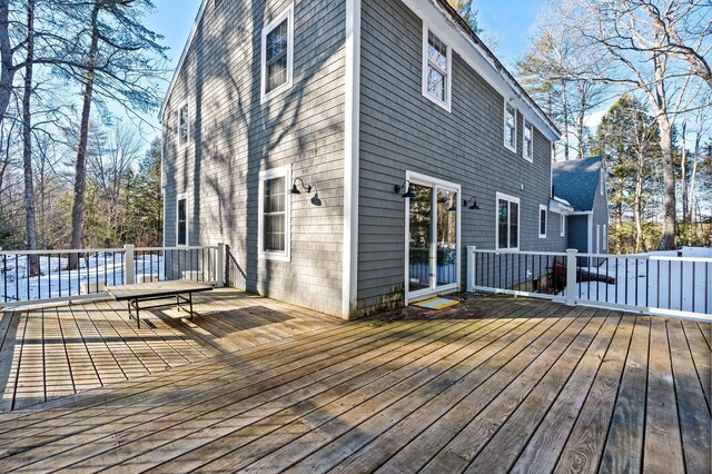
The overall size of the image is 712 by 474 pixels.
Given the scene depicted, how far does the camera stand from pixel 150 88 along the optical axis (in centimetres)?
896

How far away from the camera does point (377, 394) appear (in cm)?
233

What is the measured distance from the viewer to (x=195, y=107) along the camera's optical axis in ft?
28.5

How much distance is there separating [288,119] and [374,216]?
7.41 ft

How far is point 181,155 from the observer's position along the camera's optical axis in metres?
9.40

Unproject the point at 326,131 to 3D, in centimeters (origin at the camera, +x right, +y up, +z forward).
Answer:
(-42, 150, 471)

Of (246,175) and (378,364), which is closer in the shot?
(378,364)

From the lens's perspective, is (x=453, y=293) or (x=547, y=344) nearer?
(x=547, y=344)

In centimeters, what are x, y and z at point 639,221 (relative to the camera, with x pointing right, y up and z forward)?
(1784, 95, 2073)

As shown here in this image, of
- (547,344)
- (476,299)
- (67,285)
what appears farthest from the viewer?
(67,285)

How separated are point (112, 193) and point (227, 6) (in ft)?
53.0

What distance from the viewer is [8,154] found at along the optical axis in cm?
1107

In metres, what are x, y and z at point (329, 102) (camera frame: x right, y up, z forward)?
(-0.37, 1.90, 4.66)

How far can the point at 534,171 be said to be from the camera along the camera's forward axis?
10641 mm

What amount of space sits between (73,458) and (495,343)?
3.43 m

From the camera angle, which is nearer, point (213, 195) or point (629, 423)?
point (629, 423)

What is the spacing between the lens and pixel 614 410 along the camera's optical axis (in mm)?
2139

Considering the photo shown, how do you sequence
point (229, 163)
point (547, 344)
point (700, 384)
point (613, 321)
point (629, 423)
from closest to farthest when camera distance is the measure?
1. point (629, 423)
2. point (700, 384)
3. point (547, 344)
4. point (613, 321)
5. point (229, 163)

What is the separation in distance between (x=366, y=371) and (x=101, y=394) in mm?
1935

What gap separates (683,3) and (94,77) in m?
14.3

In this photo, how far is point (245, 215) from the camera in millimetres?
6590

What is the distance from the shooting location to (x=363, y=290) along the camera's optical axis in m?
4.57

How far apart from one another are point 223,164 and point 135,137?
1667 cm
